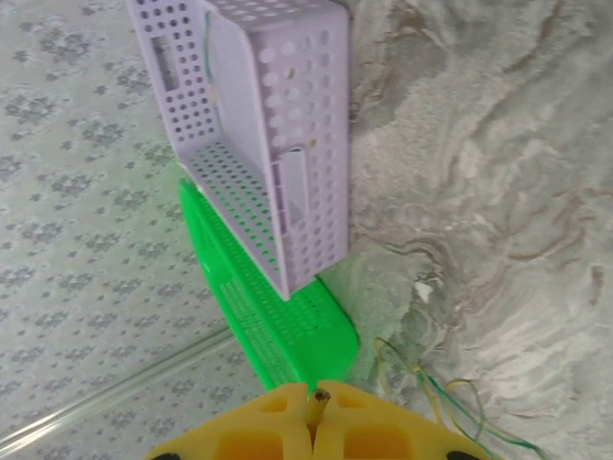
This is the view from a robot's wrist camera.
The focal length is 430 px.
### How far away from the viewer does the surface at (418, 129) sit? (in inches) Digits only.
10.9

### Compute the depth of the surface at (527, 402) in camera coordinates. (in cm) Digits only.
28.6

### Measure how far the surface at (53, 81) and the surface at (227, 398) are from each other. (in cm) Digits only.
66.0

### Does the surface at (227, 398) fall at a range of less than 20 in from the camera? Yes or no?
no

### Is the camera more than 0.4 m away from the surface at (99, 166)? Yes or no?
yes

